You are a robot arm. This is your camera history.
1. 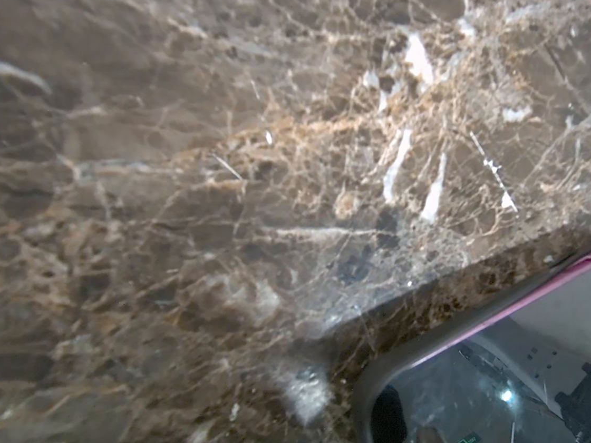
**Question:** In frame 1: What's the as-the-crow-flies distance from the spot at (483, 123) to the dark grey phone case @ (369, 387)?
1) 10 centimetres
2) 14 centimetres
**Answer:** 1) 10 centimetres

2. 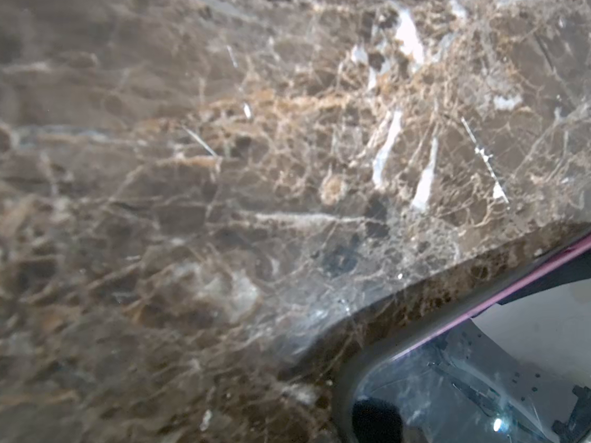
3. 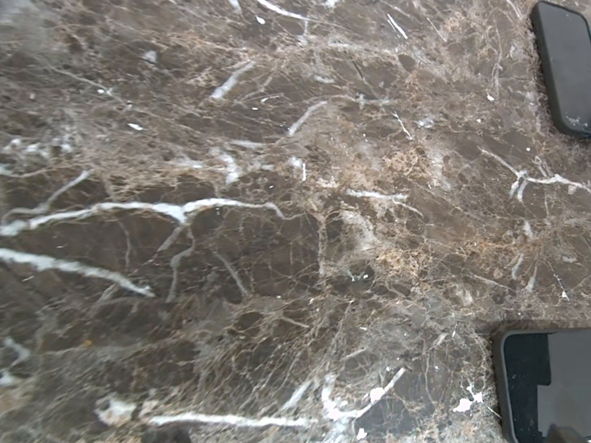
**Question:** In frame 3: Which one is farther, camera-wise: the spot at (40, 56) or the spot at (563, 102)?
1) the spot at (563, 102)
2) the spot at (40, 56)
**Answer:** 1) the spot at (563, 102)

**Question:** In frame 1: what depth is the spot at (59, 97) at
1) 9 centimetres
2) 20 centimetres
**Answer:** 1) 9 centimetres

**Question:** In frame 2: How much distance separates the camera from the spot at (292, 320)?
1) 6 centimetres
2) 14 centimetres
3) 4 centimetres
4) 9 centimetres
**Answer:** 4) 9 centimetres

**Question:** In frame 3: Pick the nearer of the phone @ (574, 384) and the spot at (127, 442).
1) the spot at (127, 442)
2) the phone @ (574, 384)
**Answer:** 1) the spot at (127, 442)

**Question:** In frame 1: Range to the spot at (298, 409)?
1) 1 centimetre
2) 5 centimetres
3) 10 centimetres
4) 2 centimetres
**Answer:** 3) 10 centimetres

